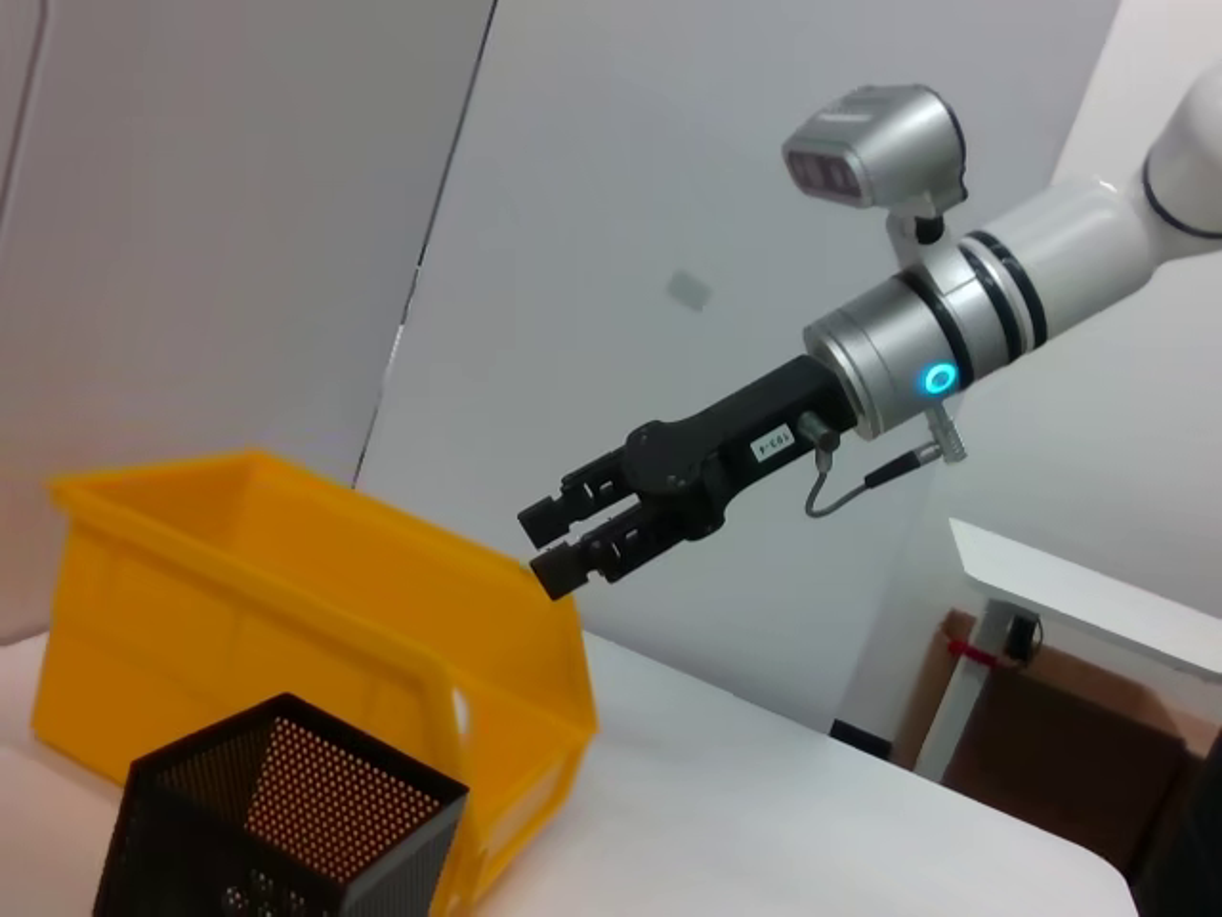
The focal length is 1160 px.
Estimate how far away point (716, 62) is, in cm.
80.2
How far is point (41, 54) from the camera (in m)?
0.452
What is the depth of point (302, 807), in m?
0.382
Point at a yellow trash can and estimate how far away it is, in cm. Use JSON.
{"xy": [231, 581], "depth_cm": 44.7}
